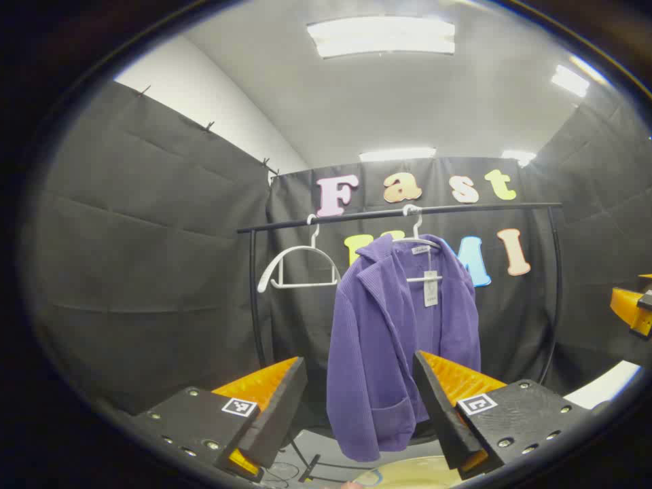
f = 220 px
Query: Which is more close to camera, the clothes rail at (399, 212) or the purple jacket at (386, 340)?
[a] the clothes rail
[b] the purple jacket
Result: b
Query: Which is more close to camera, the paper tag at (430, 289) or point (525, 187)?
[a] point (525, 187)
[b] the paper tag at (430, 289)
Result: b
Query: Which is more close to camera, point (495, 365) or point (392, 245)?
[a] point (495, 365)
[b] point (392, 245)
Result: b
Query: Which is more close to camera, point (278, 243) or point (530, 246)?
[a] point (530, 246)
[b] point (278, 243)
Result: a
